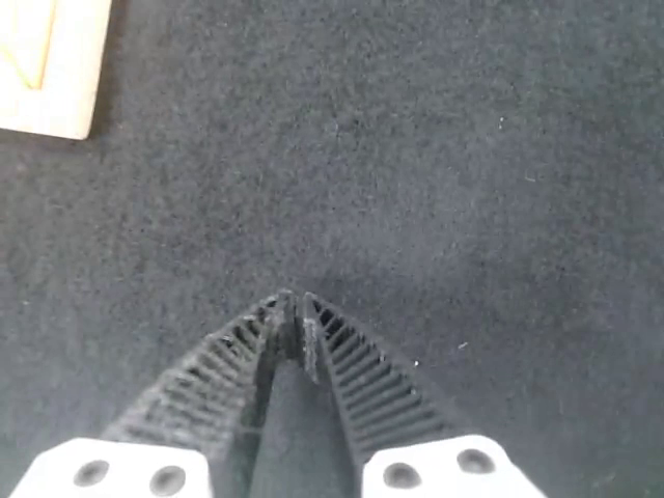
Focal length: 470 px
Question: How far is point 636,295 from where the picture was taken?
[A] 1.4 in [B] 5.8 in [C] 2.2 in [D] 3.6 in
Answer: B

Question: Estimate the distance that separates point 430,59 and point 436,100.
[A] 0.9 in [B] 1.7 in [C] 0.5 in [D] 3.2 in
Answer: C

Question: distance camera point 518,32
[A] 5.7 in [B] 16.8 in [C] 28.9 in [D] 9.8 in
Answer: A

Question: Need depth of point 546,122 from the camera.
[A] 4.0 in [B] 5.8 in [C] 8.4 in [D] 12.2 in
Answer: B

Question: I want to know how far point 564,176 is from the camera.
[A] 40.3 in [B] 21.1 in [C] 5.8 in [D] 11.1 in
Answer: C

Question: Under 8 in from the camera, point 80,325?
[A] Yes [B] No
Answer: A

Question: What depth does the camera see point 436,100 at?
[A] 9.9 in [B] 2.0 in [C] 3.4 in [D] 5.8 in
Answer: D

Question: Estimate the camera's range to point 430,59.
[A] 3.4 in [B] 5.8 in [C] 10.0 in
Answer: B

